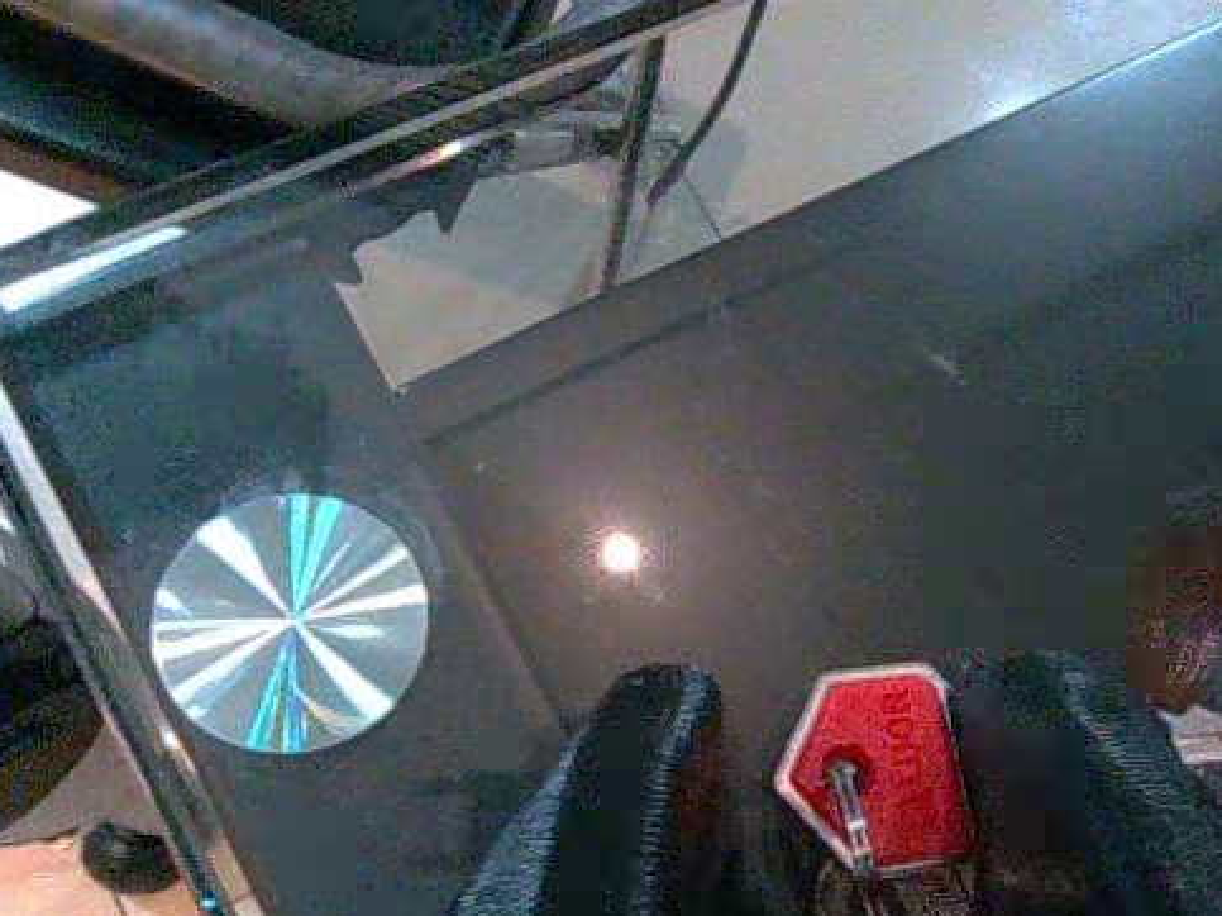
the red key at pixel 876,727 breadth (mm) = 17
